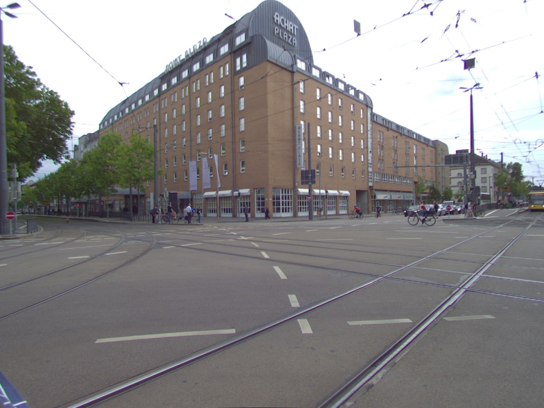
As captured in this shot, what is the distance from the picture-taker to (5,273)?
7834 millimetres

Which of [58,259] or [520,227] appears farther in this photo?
[520,227]

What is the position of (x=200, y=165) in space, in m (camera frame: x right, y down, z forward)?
(-11.35, -5.90, 53.29)

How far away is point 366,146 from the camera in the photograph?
209ft

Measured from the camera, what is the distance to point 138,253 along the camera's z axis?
11464 millimetres

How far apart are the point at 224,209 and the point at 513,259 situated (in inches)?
1643

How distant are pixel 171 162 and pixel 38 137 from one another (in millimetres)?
20516

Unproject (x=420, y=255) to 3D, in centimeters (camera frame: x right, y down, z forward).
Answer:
(429, 145, 994)

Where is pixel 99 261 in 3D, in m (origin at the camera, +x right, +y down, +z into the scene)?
(-5.02, 1.62, 9.75)

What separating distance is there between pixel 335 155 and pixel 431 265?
1887 inches

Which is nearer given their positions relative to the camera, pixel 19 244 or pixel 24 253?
pixel 24 253

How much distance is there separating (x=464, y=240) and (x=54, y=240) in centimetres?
1919

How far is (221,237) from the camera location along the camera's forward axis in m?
16.7

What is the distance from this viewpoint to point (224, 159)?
48.4 meters

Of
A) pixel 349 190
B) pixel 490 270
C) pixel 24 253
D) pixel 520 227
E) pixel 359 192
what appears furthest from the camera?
pixel 359 192

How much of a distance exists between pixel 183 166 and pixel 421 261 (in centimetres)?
5242

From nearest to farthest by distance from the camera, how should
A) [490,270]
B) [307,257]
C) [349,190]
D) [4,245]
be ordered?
[490,270] < [307,257] < [4,245] < [349,190]

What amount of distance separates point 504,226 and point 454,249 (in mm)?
12506

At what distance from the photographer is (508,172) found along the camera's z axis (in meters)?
49.7

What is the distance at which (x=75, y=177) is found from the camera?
179 ft

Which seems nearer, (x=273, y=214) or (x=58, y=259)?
(x=58, y=259)

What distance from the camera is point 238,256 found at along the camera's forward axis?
1003cm

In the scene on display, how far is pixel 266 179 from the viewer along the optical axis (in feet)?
138
